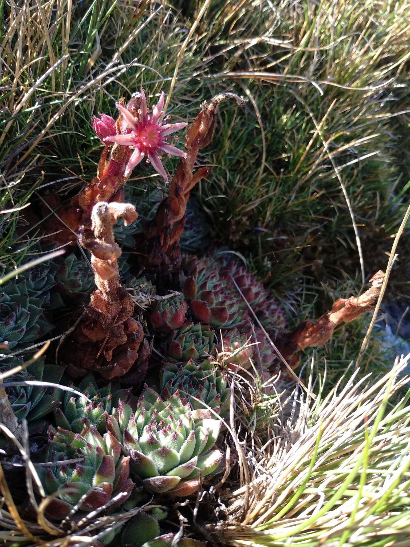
the spot at pixel 106,189 distance from lens	7.8 in
more distant: the succulent rosette at pixel 167,442 or the dried brown flower stalk at pixel 178,196	The dried brown flower stalk
the pink star-shaped flower camera depth	7.2 in
